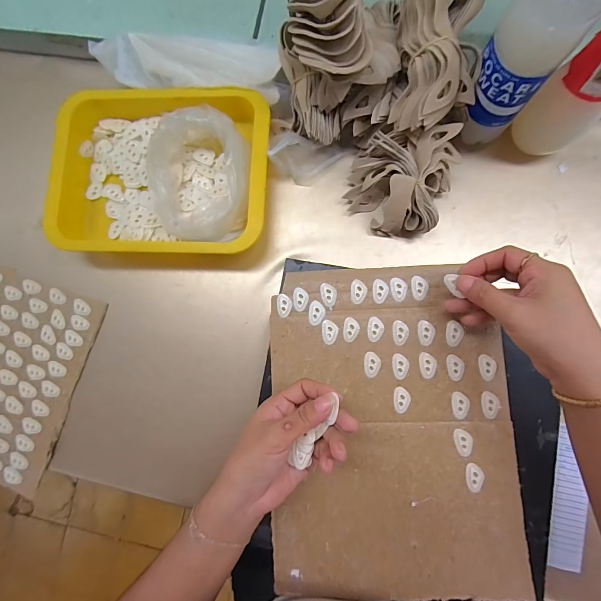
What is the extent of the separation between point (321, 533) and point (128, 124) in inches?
20.80

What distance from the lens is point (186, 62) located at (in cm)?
35.9

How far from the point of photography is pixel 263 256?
1.266ft

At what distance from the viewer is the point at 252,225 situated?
347 mm

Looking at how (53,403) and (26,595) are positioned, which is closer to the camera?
(53,403)

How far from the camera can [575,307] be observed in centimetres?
23.2

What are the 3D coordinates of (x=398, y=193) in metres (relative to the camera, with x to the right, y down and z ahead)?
(0.102, -0.111, 0.325)

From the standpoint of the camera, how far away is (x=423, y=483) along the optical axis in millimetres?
313

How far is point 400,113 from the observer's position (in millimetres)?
319

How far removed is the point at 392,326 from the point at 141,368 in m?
0.298

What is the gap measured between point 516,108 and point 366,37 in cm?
16.3

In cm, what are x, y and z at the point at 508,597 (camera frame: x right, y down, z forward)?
(19.5, 27.9, 29.4)

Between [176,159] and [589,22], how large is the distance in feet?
1.292

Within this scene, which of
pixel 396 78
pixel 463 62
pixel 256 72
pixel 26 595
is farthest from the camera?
pixel 26 595

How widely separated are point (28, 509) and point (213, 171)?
4.611 ft

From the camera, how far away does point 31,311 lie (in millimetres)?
392

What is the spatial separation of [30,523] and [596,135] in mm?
1739

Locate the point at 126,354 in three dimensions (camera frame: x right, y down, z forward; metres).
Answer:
(-0.211, 0.066, 0.381)

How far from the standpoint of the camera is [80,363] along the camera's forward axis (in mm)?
383

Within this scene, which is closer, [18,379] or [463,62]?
[463,62]

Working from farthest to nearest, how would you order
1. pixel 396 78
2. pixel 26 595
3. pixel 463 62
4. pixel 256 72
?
1. pixel 26 595
2. pixel 256 72
3. pixel 396 78
4. pixel 463 62

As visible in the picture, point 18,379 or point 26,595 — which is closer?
point 18,379

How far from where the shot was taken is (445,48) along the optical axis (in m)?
0.281
